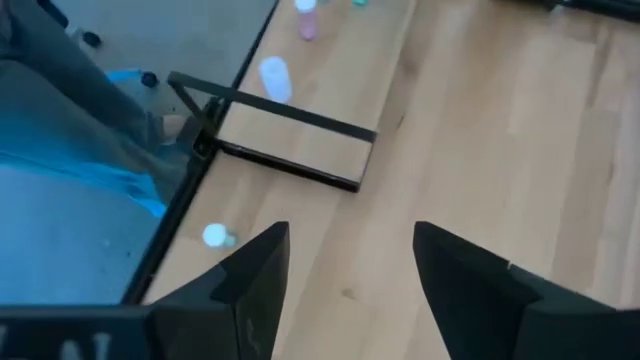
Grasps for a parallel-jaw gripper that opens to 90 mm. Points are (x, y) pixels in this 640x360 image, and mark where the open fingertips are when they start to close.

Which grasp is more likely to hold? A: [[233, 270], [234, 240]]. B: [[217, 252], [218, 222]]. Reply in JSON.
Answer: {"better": "B", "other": "finger_hits_object"}

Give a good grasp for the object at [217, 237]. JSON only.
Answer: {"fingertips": [[211, 222], [232, 254]]}

